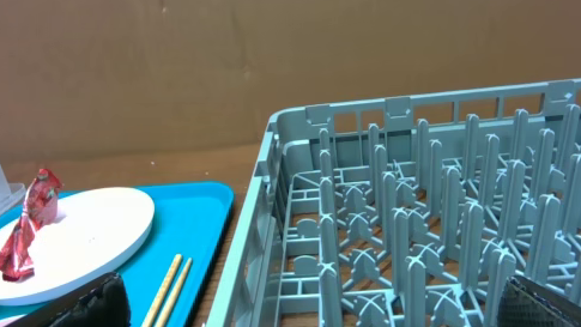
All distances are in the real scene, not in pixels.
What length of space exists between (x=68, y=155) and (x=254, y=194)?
0.549 meters

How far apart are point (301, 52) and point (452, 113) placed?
0.237 metres

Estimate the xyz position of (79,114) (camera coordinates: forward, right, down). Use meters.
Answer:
(0.669, -0.353, -0.083)

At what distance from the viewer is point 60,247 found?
17.02 inches

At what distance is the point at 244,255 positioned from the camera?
25.1 cm

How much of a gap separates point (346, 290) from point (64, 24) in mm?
570

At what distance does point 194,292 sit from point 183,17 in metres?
0.402

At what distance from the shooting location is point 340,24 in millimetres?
544

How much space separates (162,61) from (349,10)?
293mm

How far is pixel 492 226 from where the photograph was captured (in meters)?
0.364

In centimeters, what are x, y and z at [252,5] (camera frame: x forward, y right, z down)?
(54.7, -5.4, -22.4)

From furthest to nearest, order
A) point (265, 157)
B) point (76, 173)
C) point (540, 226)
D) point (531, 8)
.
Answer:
point (76, 173) > point (531, 8) > point (265, 157) > point (540, 226)

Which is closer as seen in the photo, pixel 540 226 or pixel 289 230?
pixel 540 226

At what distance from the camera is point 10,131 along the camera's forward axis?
0.702 metres

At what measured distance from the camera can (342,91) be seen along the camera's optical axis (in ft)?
1.941

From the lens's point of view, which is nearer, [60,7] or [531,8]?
[531,8]

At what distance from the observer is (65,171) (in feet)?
2.169

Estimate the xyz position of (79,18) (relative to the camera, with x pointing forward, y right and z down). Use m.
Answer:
(0.588, -0.314, -0.217)

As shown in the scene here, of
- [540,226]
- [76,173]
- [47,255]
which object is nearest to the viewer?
[540,226]

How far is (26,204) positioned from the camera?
1.468 feet

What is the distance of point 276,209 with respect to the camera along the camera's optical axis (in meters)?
0.368

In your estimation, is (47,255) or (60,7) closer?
(47,255)

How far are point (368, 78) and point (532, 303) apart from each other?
1.726ft
